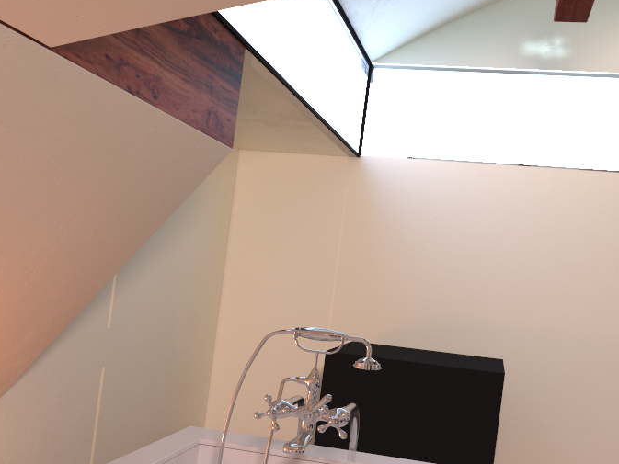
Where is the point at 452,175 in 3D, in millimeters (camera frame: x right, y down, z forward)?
(887, -351, 5079)

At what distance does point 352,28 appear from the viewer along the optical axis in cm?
458

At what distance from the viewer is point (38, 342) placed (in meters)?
2.83

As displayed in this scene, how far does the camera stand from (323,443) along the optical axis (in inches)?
158

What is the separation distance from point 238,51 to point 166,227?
1.73 m

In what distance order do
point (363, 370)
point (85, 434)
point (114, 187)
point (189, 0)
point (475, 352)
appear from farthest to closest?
point (475, 352) → point (363, 370) → point (85, 434) → point (114, 187) → point (189, 0)

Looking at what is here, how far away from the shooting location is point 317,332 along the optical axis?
2.07m

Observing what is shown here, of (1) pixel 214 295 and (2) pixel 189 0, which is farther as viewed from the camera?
(1) pixel 214 295

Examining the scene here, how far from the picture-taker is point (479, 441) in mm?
3857

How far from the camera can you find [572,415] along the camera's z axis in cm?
483

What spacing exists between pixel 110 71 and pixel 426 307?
3.44 metres

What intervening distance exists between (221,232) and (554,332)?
2141 mm

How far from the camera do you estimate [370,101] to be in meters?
5.27

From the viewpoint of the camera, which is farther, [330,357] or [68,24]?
[330,357]

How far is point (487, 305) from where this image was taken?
196 inches

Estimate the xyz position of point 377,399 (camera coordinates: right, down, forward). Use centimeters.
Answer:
(33, 82, 397)

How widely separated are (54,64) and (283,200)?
11.8ft

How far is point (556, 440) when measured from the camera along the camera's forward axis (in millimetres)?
4839

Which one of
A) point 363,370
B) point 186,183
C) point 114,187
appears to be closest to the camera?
point 114,187

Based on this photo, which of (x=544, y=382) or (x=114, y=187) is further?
(x=544, y=382)

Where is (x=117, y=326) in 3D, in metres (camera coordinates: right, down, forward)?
(-0.93, 0.46, 3.89)

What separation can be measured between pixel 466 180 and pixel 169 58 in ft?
10.2

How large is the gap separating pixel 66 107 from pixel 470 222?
3.52 meters
